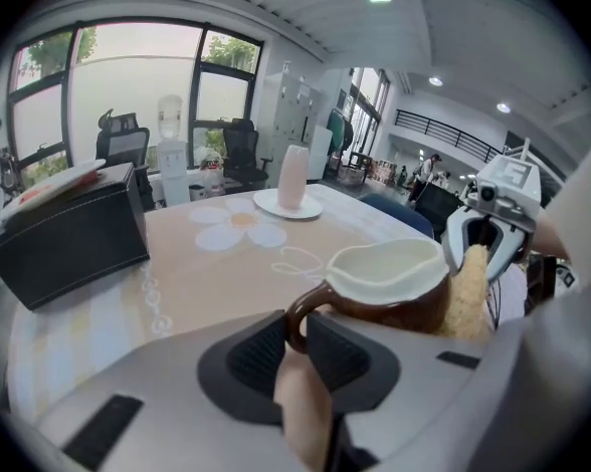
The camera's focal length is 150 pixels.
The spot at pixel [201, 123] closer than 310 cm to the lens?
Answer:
Yes.
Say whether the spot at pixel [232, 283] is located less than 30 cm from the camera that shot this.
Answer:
Yes.
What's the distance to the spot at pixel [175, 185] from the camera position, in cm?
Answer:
144 cm.
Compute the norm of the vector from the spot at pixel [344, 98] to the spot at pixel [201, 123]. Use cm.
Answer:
306 cm.
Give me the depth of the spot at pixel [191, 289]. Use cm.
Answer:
13 cm.
